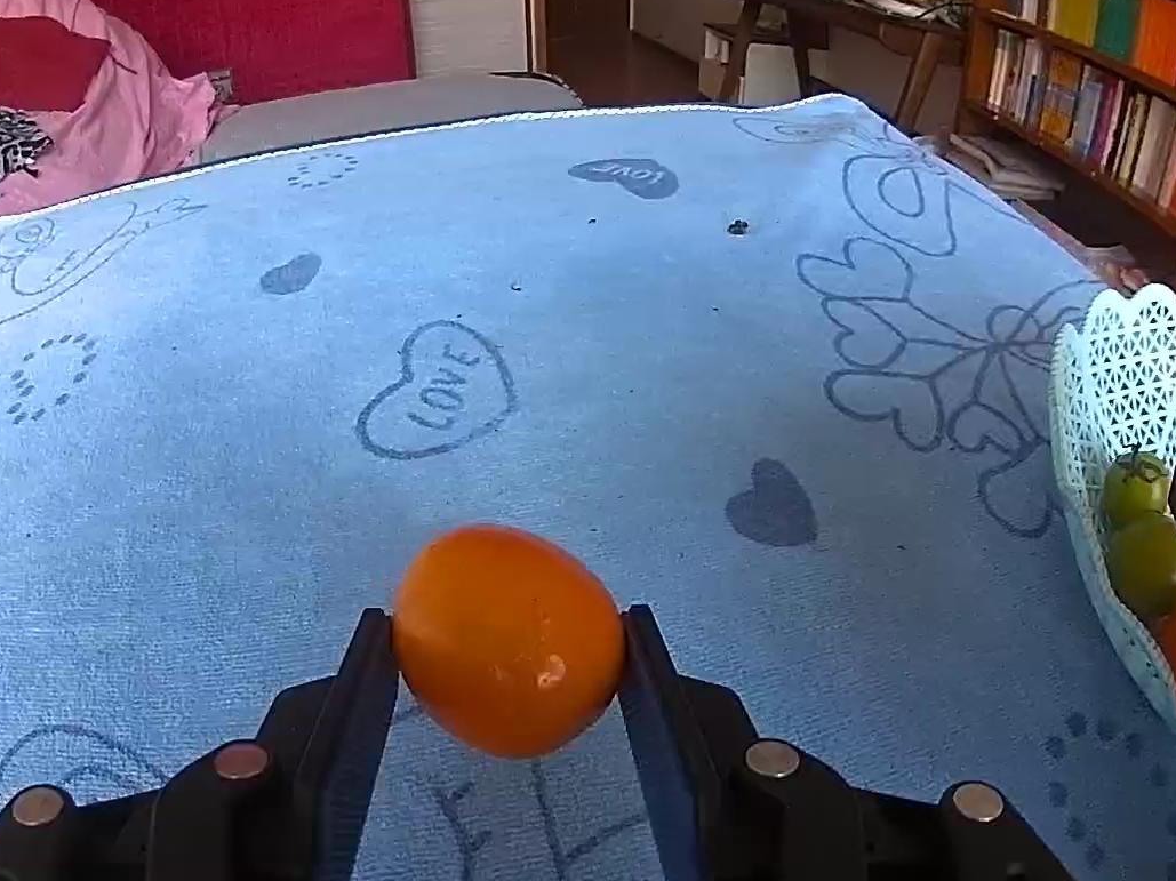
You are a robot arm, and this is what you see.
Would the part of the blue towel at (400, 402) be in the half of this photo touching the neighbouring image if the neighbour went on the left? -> Yes.
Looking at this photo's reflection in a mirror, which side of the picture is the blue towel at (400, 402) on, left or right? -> Right.
